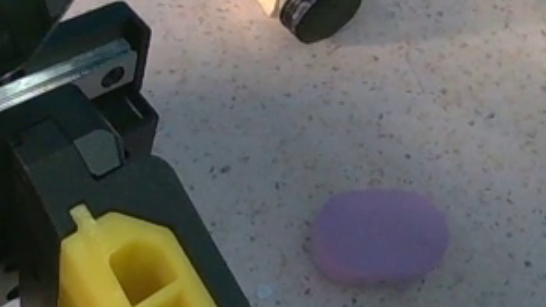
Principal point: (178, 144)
- From the gripper camera's point of view, where exactly is the flat lilac oval pebble? Please answer with x, y, z in cm using the axes x right, y down, z forward.
= (8.9, 4.0, 31.9)
